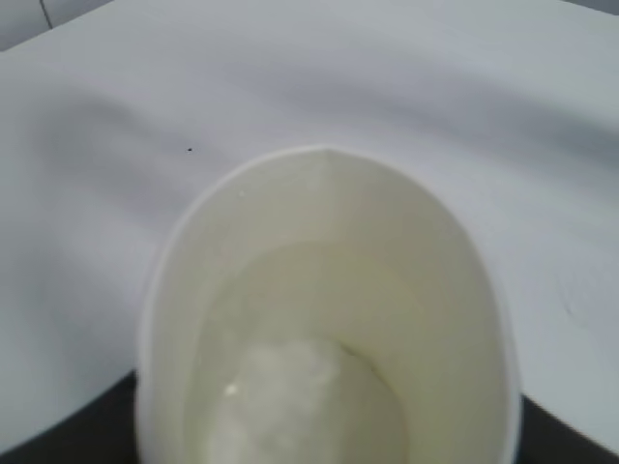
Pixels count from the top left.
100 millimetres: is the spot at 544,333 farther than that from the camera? yes
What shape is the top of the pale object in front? rounded, like an arch
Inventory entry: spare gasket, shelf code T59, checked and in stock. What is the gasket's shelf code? The gasket's shelf code is T59.
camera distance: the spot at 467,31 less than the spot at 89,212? no
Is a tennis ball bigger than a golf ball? Yes, a tennis ball is bigger than a golf ball.
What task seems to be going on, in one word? grasping
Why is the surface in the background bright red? The surface in the background isn't red; it is whitish grey.
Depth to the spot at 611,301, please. Close to 278 millimetres.
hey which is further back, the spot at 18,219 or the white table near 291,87 The white table near 291,87, by depth.
